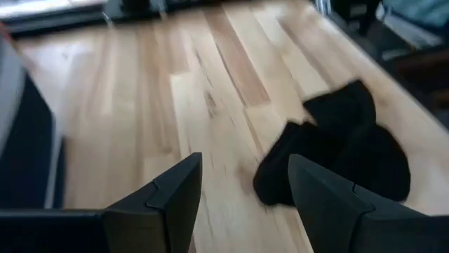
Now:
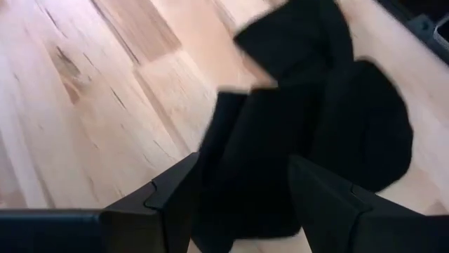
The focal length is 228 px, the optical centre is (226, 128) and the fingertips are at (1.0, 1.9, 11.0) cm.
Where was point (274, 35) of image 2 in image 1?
[328, 105]
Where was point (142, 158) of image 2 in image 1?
[238, 151]
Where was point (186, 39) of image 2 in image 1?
[273, 99]
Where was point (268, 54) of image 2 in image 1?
[321, 115]
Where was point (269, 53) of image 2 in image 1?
[322, 114]
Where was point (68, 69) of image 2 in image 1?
[211, 103]
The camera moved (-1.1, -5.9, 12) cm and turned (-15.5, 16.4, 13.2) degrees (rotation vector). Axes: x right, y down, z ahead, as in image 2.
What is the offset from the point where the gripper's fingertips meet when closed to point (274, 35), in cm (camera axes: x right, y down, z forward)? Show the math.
Match in image 1: (328, 105)
Lens distortion: small
Corrected for the turn = (328, 105) rotated by (15.5, -16.4, -13.2) degrees = (247, 28)
Disparity in x = 247 - 274 = -27 px
Pixels from centre = 247 - 226 = 21 px
Depth = (focal length * move right - pixels from centre * move ahead) / disparity = (228 * (-1.1) - 21 * 12) / (-27) = (-250.8 - 252) / (-27) = -502.8 / (-27) = 18.6 cm
Right of the camera = (x - centre x) * depth / focal length = (274 - 226) * 18.6 / 228 = 3.9 cm
Down from the camera = (y - centre y) * depth / focal length = (35 - 128) * 18.6 / 228 = -7.6 cm
Offset = (right, down, depth) - fingertips = (3.9, -7.6, 18.6) - (1.0, 1.9, 11.0) = (2.9, -9.5, 7.6) cm
Would closing now pinch that exact spot? no
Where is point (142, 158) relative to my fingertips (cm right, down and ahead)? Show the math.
Match in image 1: (238, 151)
Lens distortion: small
Corrected for the turn = (238, 151) rotated by (15.5, -16.4, -13.2) degrees = (170, 93)
Disparity in y = 93 - 158 = -65 px
Pixels from centre = 93 - 128 = -35 px
Depth = (focal length * move down - pixels from centre * move ahead) / disparity = (228 * (-5.9) - (-35) * 12) / (-65) = (-1345.2 - (-420)) / (-65) = -925.2 / (-65) = 14.2 cm
Right of the camera = (x - centre x) * depth / focal length = (142 - 226) * 14.2 / 228 = -5.2 cm
Down from the camera = (y - centre y) * depth / focal length = (158 - 128) * 14.2 / 228 = 1.9 cm
Offset = (right, down, depth) - fingertips = (-5.2, 1.9, 14.2) - (1.0, 1.9, 11.0) = (-6.2, 0.0, 3.2) cm
Would closing now pinch that exact spot? no
